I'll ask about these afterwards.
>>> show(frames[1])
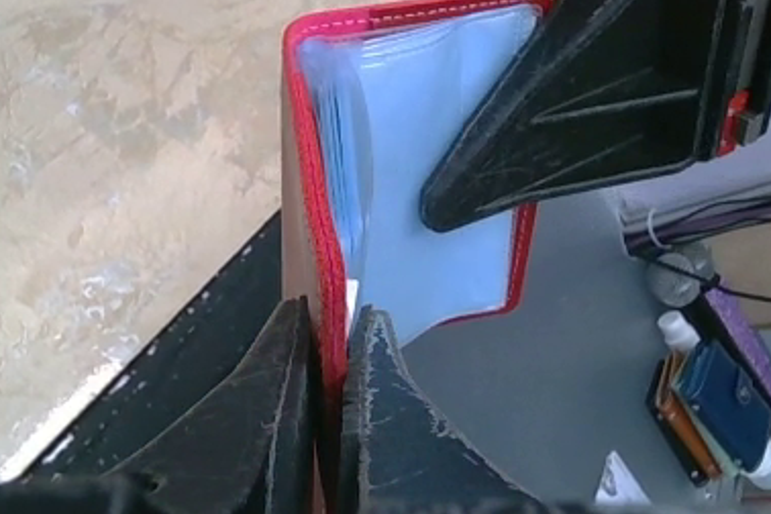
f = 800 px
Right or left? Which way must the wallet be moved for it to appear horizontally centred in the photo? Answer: Left.
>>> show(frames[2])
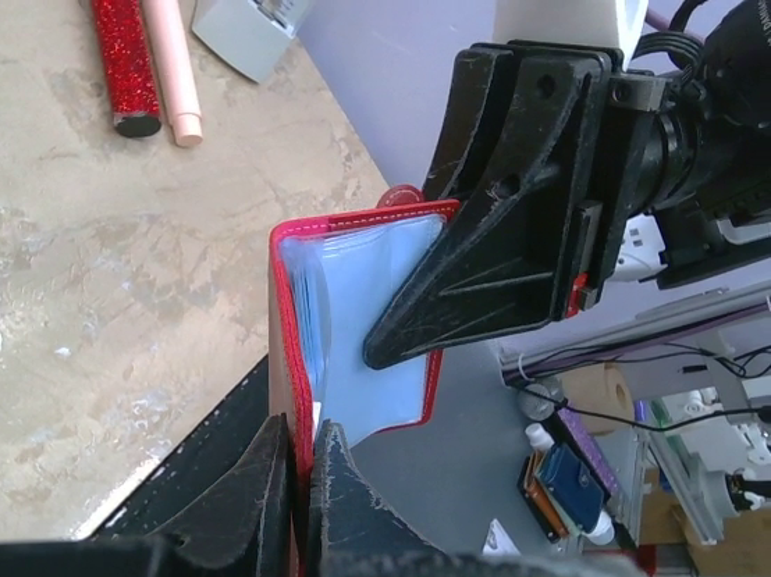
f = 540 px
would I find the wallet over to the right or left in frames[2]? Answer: Right.
